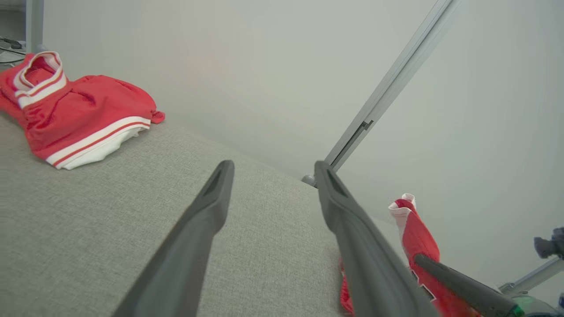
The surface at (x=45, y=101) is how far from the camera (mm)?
roughly 226 millimetres
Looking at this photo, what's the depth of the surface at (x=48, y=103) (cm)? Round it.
roughly 23 centimetres
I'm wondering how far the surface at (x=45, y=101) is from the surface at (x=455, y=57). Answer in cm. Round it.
roughly 84 centimetres
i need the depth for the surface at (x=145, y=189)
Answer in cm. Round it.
roughly 25 centimetres
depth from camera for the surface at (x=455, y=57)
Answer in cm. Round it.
roughly 57 centimetres
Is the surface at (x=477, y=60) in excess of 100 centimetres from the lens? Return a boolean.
false
